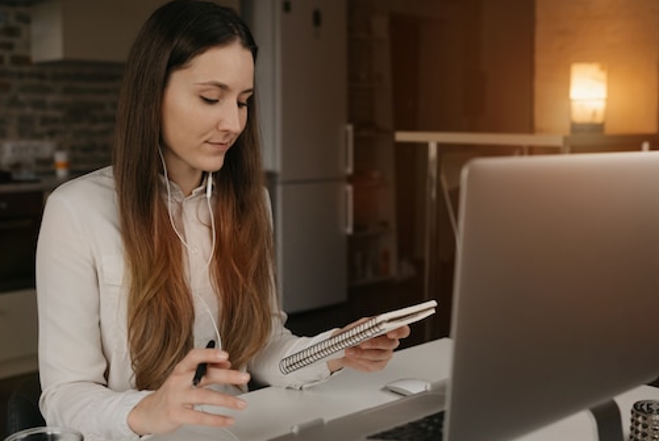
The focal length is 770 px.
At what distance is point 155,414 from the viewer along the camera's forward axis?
103 cm

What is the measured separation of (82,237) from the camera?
136cm

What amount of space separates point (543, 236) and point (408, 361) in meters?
0.87

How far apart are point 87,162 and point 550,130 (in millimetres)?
2692

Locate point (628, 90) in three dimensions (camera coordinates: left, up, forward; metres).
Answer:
(-1.49, 0.65, 3.85)

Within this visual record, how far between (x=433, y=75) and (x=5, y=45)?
372 centimetres

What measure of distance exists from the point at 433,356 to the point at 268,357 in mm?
351

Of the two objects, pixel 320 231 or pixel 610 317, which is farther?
pixel 320 231

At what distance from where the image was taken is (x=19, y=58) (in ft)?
13.9

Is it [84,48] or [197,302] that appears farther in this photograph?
[84,48]

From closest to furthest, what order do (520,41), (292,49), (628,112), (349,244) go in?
(628,112) < (292,49) < (349,244) < (520,41)

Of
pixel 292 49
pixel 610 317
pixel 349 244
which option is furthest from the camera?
pixel 349 244

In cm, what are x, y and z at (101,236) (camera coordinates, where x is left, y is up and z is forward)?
(41, -3, 139)

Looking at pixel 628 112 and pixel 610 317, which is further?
pixel 628 112

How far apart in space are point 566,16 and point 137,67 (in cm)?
317

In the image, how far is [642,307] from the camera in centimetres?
93

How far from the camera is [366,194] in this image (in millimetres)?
5794

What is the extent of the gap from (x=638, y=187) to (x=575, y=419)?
0.55m

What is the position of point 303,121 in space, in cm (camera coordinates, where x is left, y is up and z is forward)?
(17, 64, 497)

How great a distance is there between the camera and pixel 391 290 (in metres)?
5.82

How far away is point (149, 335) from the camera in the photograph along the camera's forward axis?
1389 millimetres

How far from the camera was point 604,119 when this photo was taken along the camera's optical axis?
376 centimetres

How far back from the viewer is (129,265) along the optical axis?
138cm
